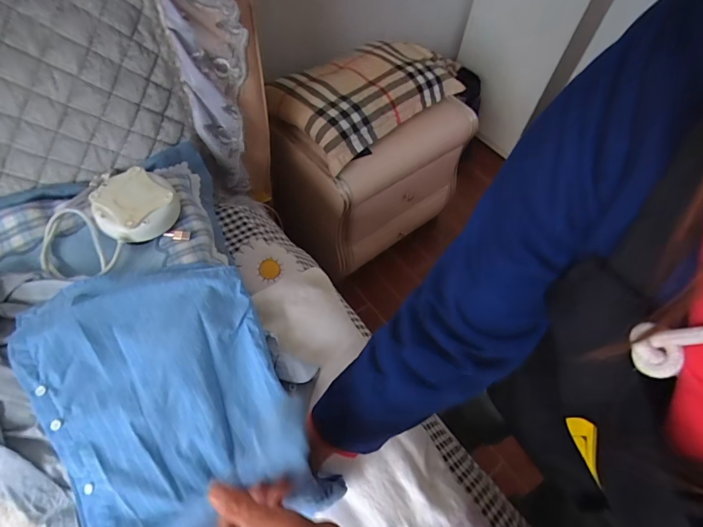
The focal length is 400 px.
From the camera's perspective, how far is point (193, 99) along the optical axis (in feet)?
2.418

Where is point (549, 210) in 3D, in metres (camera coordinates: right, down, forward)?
(0.111, -0.030, 0.223)

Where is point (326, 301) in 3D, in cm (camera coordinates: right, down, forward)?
(-4.1, 6.3, 66.6)

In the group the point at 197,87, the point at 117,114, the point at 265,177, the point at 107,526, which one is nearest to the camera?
the point at 107,526

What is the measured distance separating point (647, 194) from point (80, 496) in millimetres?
603

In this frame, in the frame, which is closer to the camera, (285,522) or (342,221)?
(285,522)

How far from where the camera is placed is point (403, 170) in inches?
43.44

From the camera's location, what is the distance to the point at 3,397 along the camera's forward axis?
18.26 inches

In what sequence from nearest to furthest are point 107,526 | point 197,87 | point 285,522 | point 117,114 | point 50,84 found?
point 285,522
point 107,526
point 50,84
point 117,114
point 197,87

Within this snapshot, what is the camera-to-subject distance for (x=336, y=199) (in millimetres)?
1002

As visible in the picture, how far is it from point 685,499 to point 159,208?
2.142ft

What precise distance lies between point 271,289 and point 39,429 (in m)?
0.325

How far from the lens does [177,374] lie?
0.507 metres

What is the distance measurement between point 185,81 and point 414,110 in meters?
0.596

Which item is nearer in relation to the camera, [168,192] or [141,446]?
[141,446]

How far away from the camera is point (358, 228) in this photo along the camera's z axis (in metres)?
1.131

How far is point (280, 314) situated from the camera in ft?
1.980

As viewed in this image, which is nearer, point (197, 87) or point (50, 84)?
point (50, 84)

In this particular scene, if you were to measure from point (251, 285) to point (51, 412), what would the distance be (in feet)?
1.017

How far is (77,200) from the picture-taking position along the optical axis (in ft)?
2.081

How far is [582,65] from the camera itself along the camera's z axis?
131.3 centimetres

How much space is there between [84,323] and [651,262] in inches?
22.48

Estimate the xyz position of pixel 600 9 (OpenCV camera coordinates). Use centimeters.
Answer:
(75.3, -76.6, 120.1)
